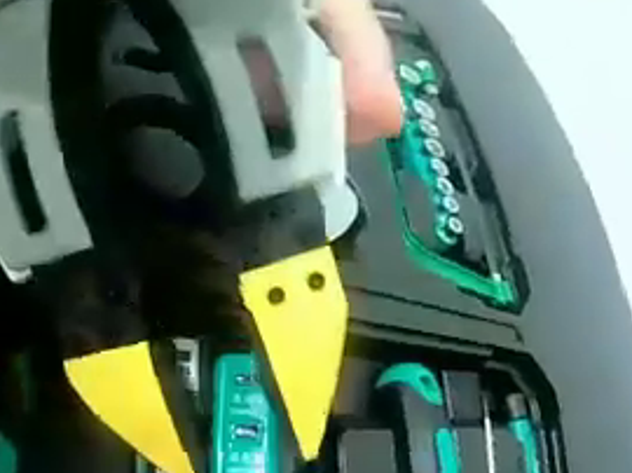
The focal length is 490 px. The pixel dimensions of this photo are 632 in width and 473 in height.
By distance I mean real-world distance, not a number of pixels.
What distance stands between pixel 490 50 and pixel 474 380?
46.7 cm

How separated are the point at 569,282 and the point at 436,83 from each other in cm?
16.7

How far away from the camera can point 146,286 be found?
0.102 m

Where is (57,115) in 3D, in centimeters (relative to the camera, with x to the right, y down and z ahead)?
(-5.1, -2.7, 8.9)

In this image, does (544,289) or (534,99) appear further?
(534,99)

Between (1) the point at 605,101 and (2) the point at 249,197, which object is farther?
(1) the point at 605,101

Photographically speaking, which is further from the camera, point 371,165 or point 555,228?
point 555,228

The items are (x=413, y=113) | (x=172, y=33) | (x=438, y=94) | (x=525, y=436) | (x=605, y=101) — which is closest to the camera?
(x=172, y=33)

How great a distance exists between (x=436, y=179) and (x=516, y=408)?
0.122 meters

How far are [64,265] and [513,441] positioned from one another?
0.634 feet

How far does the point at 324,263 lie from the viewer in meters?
0.106

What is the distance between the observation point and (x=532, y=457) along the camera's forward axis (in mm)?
197

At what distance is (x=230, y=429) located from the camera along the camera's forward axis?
122 millimetres

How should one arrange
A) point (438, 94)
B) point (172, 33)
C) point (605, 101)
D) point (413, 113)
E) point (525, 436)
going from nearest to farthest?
1. point (172, 33)
2. point (525, 436)
3. point (413, 113)
4. point (438, 94)
5. point (605, 101)

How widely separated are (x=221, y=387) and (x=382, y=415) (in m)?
0.065

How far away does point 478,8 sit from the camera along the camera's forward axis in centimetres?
65.8

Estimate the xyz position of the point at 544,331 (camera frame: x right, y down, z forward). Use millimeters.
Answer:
(129, 47, 253)

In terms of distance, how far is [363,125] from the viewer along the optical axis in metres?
0.109

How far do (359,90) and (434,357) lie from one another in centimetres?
12.4

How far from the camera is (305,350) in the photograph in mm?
109

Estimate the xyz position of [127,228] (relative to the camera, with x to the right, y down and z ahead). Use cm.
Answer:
(-4.0, -0.3, 10.0)

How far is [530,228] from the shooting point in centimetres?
31.7

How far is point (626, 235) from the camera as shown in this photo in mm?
465
